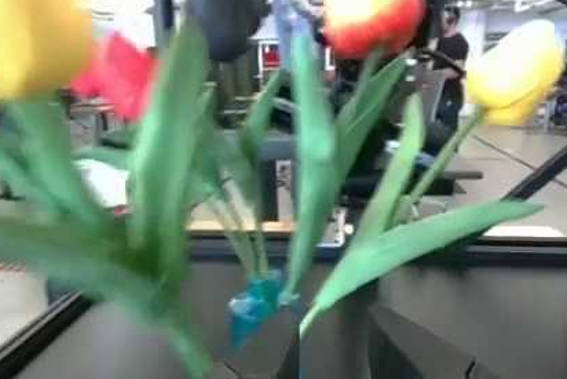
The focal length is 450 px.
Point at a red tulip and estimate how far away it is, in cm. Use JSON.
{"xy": [117, 77], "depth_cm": 22.6}
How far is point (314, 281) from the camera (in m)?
0.634
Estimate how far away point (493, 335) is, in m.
0.498
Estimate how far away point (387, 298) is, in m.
0.583
